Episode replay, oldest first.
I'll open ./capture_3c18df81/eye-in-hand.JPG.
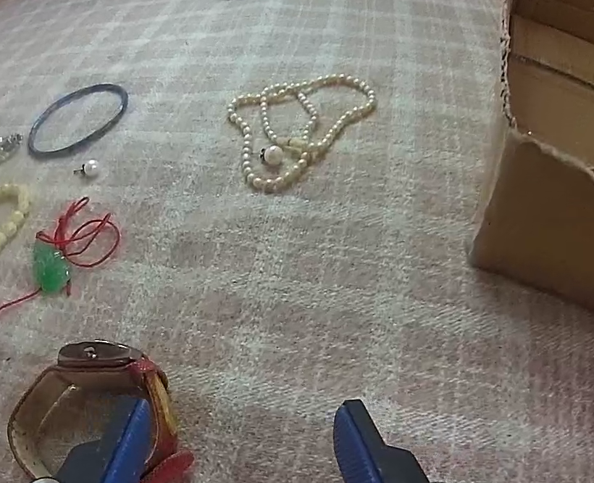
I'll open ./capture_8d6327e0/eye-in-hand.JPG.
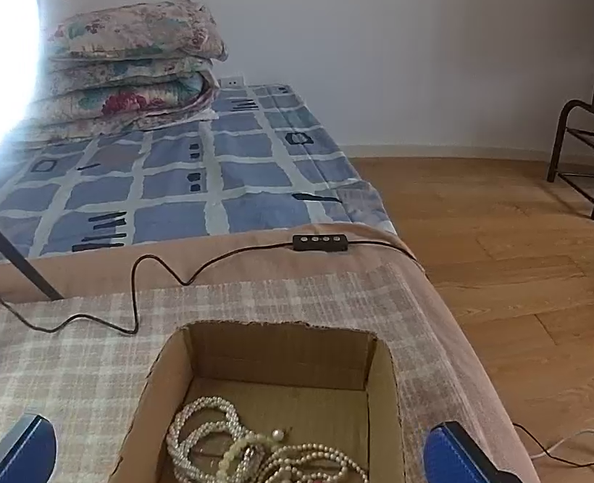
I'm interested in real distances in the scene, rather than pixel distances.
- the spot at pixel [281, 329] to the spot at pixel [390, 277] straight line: 19.2cm
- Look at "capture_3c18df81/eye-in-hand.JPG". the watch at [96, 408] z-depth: 14.0cm
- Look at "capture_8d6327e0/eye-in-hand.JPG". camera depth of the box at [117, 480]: 22.9cm
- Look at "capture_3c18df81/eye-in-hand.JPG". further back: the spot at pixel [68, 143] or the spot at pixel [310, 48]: the spot at pixel [310, 48]
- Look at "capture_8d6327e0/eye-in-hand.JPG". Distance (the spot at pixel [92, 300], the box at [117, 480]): 28.0cm
